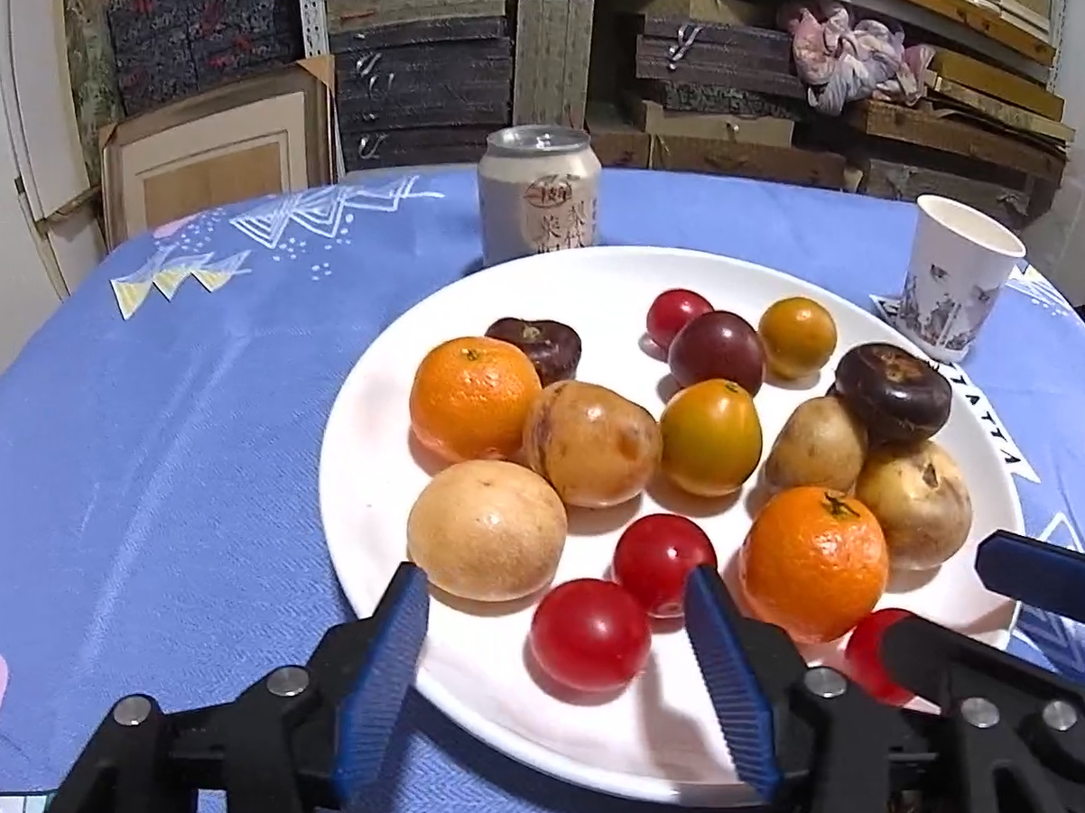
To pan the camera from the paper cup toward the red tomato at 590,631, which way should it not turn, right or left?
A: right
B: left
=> A
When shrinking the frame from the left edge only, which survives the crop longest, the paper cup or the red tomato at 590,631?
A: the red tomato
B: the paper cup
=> B
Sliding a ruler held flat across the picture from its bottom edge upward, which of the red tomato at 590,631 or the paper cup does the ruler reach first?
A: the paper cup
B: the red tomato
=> B
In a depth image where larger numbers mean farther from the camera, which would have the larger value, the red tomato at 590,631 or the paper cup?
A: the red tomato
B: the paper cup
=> B
